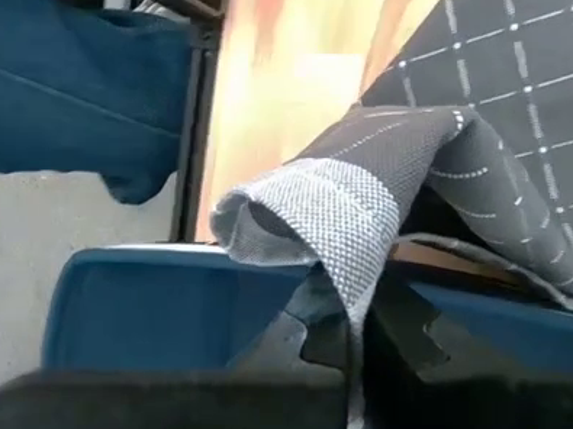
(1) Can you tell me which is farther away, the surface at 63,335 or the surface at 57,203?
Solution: surface at 57,203
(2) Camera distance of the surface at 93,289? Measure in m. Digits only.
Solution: 0.213
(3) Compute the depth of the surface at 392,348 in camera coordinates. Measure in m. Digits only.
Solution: 0.069
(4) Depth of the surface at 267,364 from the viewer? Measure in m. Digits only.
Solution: 0.059
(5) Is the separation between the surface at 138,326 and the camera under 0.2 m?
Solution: No.
